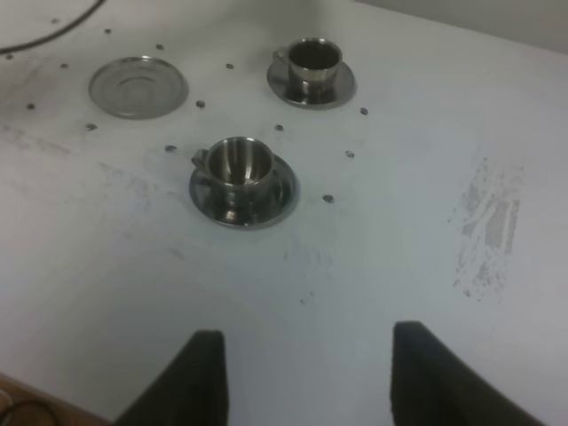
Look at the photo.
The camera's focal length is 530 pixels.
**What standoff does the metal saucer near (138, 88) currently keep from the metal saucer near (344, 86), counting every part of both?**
~85 mm

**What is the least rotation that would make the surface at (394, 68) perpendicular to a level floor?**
~90°

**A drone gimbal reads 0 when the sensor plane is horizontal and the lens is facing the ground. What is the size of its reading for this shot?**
~41°

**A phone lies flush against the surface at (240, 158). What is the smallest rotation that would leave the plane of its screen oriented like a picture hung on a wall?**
~40°

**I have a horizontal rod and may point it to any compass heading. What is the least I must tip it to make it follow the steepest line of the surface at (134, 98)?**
~1°

